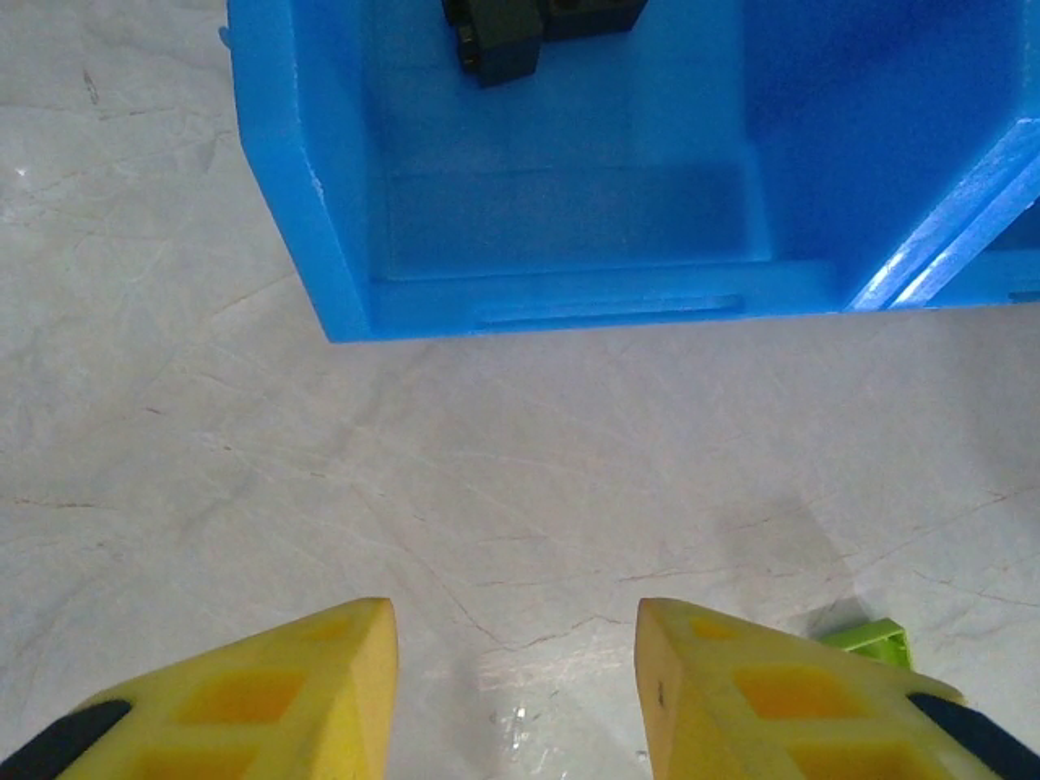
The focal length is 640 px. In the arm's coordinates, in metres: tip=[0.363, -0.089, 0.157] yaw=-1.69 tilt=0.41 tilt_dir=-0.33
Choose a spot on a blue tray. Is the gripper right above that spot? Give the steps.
Blue tray: pixel (735, 158)
Going straight down, the gripper lands at: (477, 469)
Offset right in the picture ≈ 0.091 m
Offset up in the picture ≈ 0.110 m
Picture right, in the arm's axes = (cos(yaw), sin(yaw)) = (cos(-1.69), sin(-1.69)) = (-0.119, -0.993)
Picture up, in the arm's axes = (-sin(yaw), cos(yaw)) = (0.993, -0.119)
Move = offset right · picture right + offset up · picture up = 0.091 · (-0.119, -0.993) + 0.110 · (0.993, -0.119) = (0.098, -0.103) m
Target = tip + move = (0.363, -0.089) + (0.098, -0.103) = (0.461, -0.192) m
Distance to move = √(0.098² + (-0.103)²) = 0.142 m
Lined up (within 0.02 m)? 0.142 ≥ 0.02, so no
